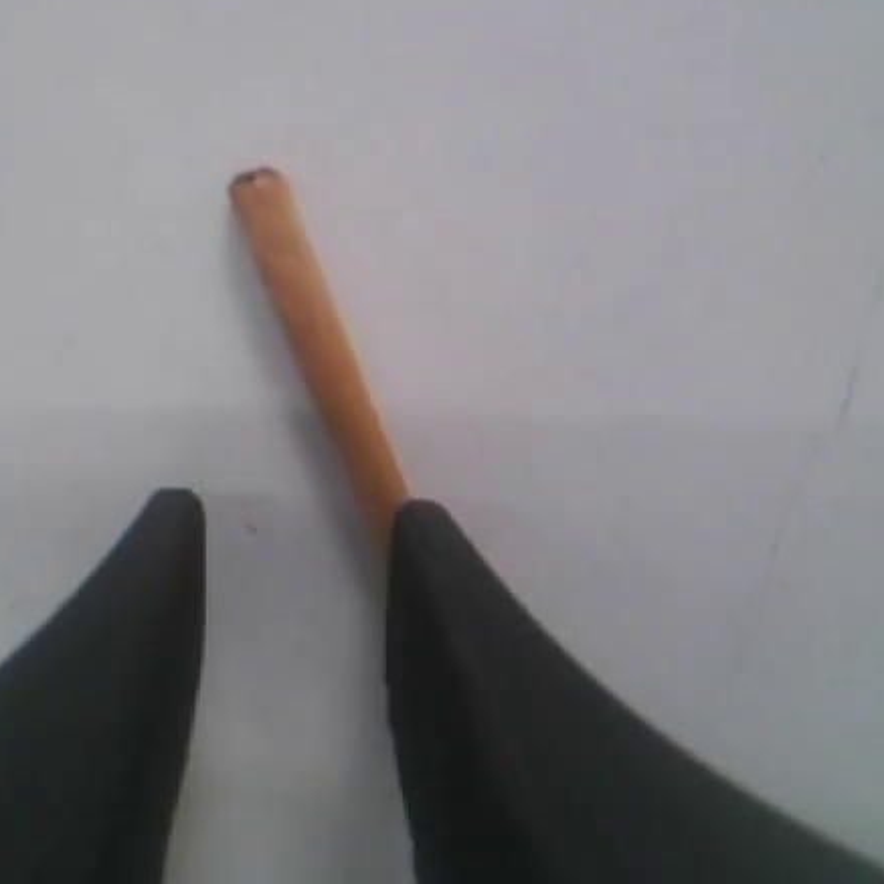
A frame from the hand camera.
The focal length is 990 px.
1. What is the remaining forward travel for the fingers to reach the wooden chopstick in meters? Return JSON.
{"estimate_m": 0.019}
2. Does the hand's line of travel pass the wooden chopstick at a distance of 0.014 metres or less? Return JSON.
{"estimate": false}
